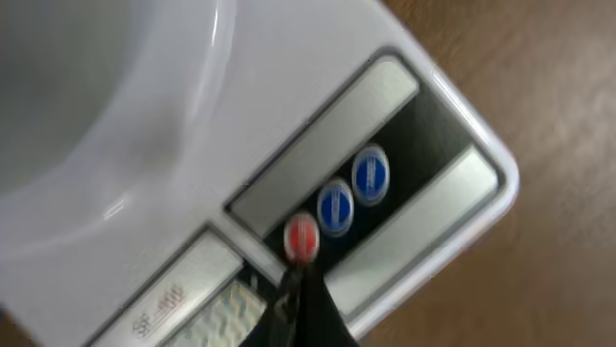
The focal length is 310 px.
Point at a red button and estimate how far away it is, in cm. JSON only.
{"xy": [300, 237], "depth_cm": 9.7}
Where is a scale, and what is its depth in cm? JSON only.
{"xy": [318, 58], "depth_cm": 8.8}
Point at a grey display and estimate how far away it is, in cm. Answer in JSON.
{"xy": [227, 320], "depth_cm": 10.2}
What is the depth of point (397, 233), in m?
0.097
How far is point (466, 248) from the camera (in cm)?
11.1
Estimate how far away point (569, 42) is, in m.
0.102
